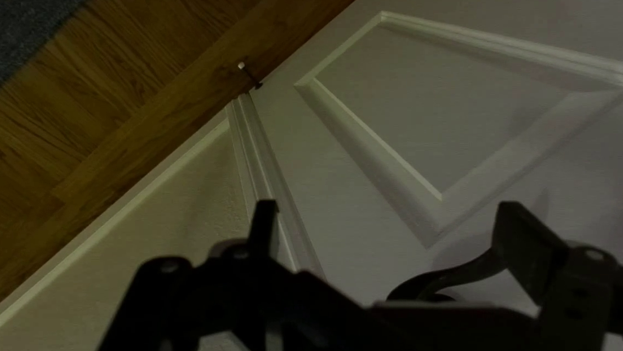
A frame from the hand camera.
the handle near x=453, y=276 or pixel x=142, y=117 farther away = Pixel x=142, y=117.
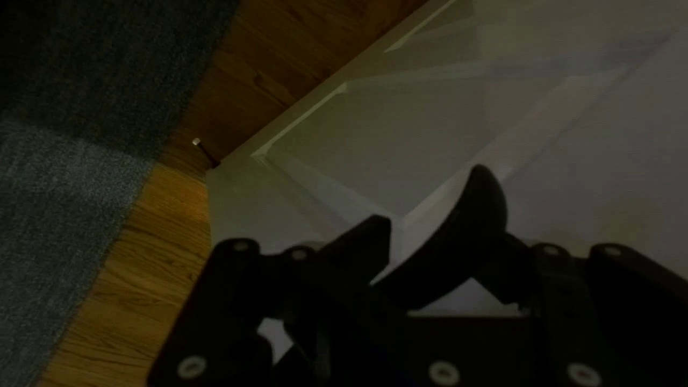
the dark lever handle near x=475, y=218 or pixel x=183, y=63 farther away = Pixel x=183, y=63.
